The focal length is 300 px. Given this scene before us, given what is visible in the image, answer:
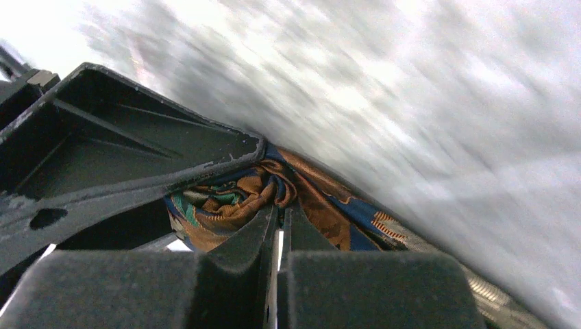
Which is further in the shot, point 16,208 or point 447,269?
point 16,208

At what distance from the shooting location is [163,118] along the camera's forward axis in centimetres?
13.4

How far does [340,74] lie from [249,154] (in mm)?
59

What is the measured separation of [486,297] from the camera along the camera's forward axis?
10.8cm

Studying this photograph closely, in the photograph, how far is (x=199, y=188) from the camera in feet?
0.463

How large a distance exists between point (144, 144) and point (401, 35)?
10.1 cm

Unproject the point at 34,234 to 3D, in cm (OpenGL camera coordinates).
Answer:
(-8.1, -2.2, -9.1)

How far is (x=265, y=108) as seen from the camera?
126 millimetres

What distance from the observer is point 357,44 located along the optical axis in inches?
3.18

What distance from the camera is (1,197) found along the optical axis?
0.091 m

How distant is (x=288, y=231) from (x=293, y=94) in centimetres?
4.9

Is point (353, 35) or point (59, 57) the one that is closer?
point (353, 35)

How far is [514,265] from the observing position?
0.094 meters

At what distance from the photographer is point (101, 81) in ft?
0.413

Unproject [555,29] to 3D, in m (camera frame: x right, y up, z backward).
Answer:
(0.048, 0.025, -0.054)

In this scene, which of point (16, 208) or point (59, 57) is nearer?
point (16, 208)

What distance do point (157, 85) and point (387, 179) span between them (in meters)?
0.148
